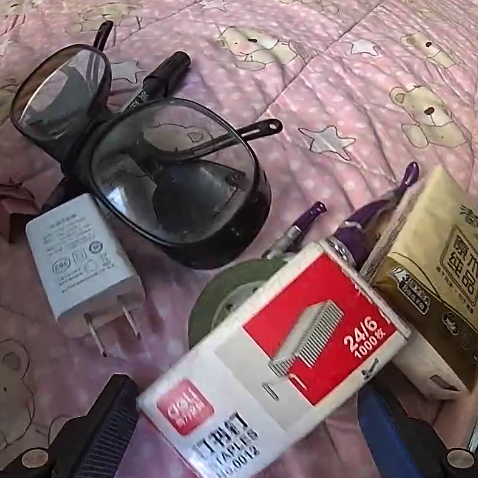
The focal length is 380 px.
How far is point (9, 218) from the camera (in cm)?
13.4
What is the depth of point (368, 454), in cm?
11.8
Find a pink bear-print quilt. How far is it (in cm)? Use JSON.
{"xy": [374, 58], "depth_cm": 23.9}
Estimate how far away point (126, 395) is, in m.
0.104
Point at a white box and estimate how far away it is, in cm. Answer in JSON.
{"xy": [315, 332], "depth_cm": 10.1}
